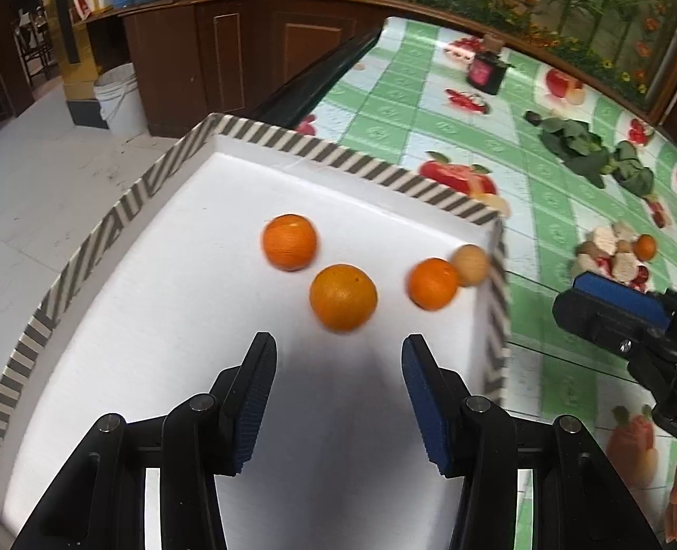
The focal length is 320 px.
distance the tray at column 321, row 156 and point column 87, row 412 About 21.8 cm apart.
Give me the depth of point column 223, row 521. Maybe 11.3 cm.
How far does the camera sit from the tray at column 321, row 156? The camera is 21.5 cm from the tray at column 321, row 156.
